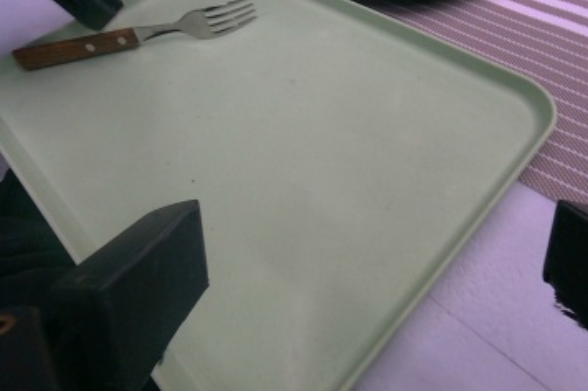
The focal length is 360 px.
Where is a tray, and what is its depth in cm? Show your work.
Pixel: (322, 200)
Endpoints: (30, 193), (502, 193)
Span in pixels = 502 - 30 = 472 px
Physical span: about 28.1 cm
Distance from the camera = focal length * physical span / span in pixels = 360 * 28.1 / 472 = 21.4 cm
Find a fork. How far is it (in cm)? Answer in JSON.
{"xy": [132, 38], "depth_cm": 30.5}
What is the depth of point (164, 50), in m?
0.303
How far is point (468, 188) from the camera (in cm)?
20.6
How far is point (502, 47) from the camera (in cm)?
27.1
